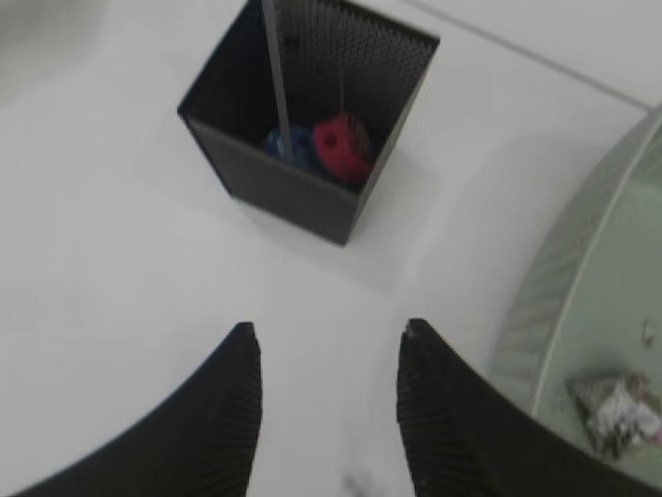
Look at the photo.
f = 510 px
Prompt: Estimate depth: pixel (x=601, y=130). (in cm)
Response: About 28.3 cm.

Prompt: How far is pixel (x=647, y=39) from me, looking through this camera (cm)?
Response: About 29.5 cm.

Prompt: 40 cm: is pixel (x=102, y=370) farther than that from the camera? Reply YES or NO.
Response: NO.

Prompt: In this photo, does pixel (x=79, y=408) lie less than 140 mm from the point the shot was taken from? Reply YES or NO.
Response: NO.

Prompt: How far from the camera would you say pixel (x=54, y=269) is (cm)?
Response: About 26.1 cm.

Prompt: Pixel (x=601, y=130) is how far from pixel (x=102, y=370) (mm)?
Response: About 291 mm.

